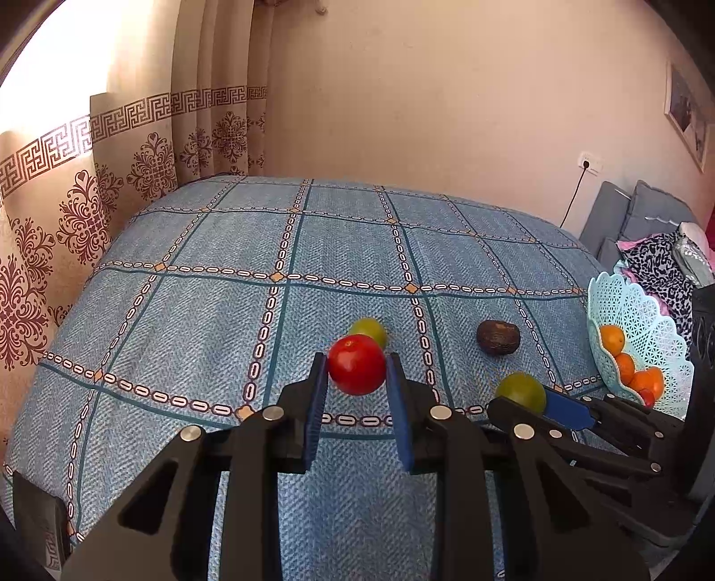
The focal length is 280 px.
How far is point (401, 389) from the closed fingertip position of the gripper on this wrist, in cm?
4.1

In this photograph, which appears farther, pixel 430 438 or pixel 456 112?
pixel 456 112

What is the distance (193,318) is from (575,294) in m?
0.445

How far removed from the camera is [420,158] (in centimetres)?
100.8

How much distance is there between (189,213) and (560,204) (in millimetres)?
1556

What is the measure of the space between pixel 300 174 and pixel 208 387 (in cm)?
105.8

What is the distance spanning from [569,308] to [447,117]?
94.8 cm

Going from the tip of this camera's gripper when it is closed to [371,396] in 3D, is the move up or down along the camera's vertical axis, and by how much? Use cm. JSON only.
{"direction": "down", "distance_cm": 3.5}

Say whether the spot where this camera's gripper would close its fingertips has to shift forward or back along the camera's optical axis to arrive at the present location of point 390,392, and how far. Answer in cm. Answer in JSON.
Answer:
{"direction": "back", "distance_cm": 2.5}

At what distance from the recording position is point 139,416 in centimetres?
12.7

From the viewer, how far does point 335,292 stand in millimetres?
245

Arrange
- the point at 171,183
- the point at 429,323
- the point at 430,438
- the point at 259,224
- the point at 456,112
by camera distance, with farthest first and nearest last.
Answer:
the point at 456,112
the point at 171,183
the point at 259,224
the point at 429,323
the point at 430,438

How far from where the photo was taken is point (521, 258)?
0.343m

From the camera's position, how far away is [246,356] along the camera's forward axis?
0.182 metres

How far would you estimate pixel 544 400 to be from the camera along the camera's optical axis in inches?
5.23

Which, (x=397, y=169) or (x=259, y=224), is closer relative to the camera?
(x=259, y=224)

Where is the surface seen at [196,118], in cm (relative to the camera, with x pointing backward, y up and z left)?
(-41.8, 36.7, 33.0)

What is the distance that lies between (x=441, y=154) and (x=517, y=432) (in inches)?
45.46

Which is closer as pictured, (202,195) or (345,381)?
(345,381)

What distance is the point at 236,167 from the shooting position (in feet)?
2.172

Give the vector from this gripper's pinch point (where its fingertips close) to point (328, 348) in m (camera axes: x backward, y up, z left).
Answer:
(-0.068, -0.005, 0.019)

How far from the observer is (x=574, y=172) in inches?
37.81

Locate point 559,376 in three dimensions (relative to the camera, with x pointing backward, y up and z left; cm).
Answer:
(-20.0, -7.9, -19.5)

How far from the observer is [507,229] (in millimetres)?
414

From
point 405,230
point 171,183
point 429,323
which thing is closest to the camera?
point 429,323

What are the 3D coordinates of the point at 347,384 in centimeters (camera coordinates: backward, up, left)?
(-12.2, -4.2, 0.3)

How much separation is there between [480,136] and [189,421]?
1249 millimetres
